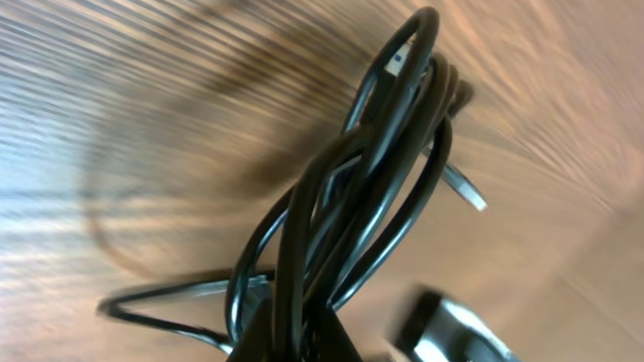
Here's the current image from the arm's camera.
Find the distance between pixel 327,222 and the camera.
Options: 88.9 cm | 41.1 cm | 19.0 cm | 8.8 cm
8.8 cm

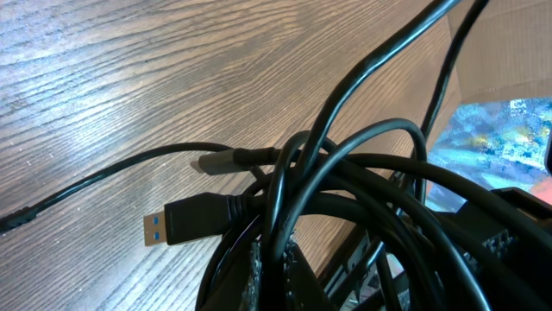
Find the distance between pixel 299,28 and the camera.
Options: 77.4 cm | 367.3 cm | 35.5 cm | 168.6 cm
35.5 cm

